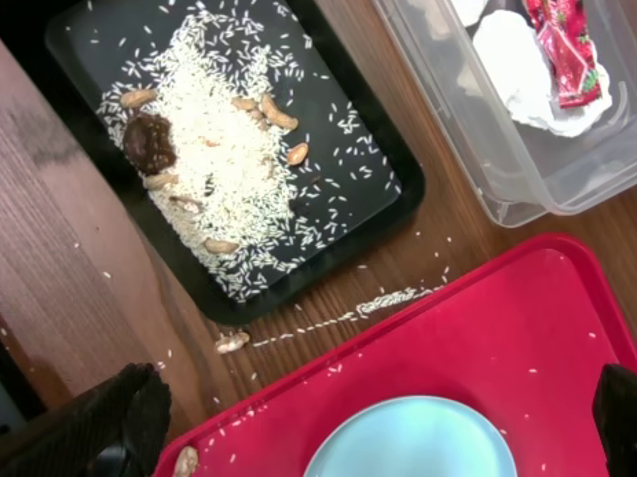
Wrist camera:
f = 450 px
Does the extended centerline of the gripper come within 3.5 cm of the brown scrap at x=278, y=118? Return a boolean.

False

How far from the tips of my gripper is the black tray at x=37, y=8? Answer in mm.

Around 370 mm.

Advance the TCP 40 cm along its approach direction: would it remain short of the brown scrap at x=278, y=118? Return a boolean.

False

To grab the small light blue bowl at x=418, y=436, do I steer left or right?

Right.

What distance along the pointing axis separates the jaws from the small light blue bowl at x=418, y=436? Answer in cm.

Around 18.8 cm.

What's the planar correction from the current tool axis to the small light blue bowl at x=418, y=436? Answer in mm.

Right 31 mm / down 246 mm.

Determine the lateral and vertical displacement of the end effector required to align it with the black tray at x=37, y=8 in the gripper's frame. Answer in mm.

Left 239 mm / up 75 mm.

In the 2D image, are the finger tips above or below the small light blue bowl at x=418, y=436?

Above.

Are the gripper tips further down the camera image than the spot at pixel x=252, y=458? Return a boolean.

False.

